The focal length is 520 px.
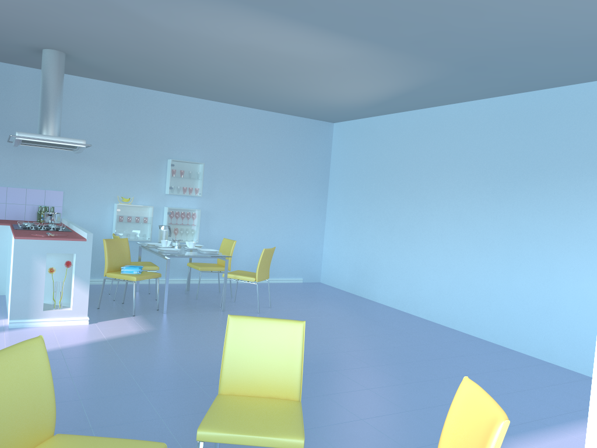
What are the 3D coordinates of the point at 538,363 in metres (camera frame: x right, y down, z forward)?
(2.09, 1.21, 4.49)

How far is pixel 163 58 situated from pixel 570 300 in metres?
4.30

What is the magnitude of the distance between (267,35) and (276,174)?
3.64 meters

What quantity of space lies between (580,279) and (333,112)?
391cm

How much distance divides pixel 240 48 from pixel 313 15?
1098 millimetres

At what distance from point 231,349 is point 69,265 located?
2.80 meters

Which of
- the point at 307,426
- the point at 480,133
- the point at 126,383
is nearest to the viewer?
the point at 307,426

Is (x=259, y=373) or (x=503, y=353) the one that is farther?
(x=503, y=353)

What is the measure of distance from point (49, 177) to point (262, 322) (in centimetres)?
481

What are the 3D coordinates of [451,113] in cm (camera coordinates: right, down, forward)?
(176, -127, 596)

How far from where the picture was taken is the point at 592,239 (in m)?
4.32

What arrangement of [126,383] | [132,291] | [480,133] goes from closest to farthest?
[126,383], [480,133], [132,291]

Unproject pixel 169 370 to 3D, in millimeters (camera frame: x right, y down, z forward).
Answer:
(-886, 1003, 3549)

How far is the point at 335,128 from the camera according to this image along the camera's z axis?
315 inches

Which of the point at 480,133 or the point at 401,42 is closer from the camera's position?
the point at 401,42

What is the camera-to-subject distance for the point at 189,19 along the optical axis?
12.5ft

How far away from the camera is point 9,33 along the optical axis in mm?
4591

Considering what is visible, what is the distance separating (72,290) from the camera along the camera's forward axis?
4.54m

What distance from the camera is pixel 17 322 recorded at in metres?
4.26

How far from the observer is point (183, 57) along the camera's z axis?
4905mm

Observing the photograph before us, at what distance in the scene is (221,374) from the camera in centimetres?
222

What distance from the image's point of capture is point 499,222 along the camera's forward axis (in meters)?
5.13
